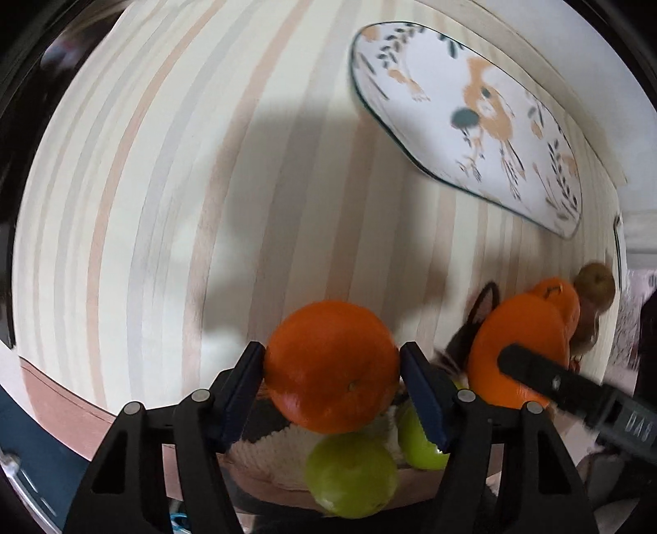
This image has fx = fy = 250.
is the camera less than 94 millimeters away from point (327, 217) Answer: no
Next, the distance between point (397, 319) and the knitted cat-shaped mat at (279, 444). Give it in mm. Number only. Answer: 116
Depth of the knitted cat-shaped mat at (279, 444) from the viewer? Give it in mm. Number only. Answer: 143
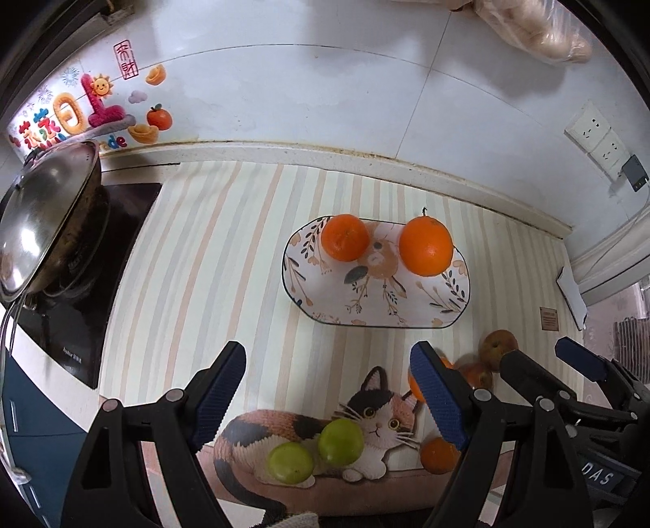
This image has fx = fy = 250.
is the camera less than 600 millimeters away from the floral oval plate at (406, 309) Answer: yes
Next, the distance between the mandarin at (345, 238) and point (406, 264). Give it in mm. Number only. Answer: 93
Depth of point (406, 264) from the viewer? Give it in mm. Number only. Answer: 331
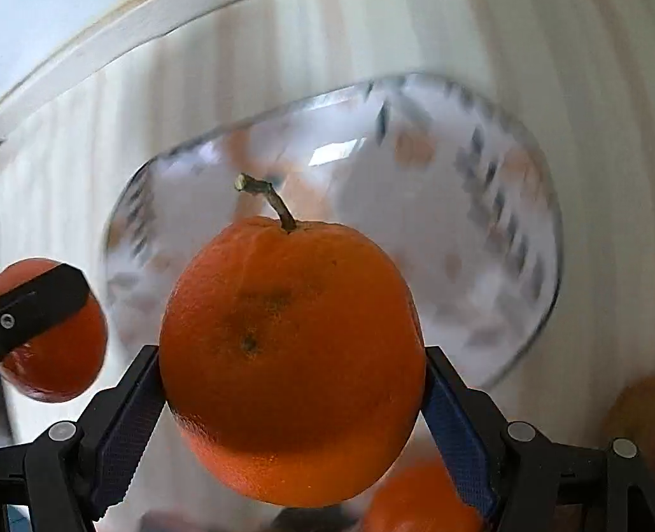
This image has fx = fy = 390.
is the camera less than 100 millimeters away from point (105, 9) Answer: no
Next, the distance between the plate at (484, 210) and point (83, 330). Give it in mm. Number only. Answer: 184
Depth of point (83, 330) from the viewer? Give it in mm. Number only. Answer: 129
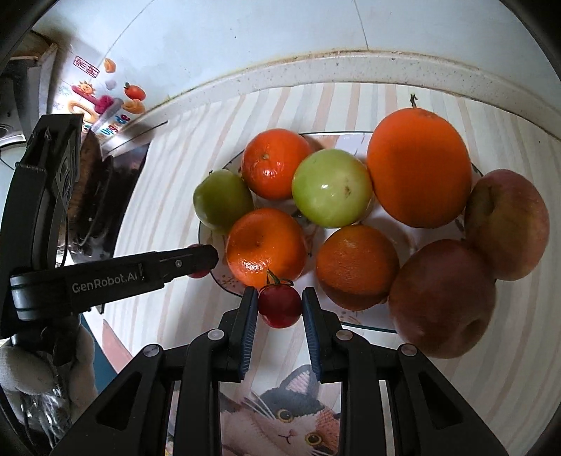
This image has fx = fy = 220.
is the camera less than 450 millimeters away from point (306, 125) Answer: yes
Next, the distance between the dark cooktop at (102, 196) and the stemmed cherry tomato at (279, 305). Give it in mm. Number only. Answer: 466
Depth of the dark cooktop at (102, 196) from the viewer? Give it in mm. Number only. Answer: 350
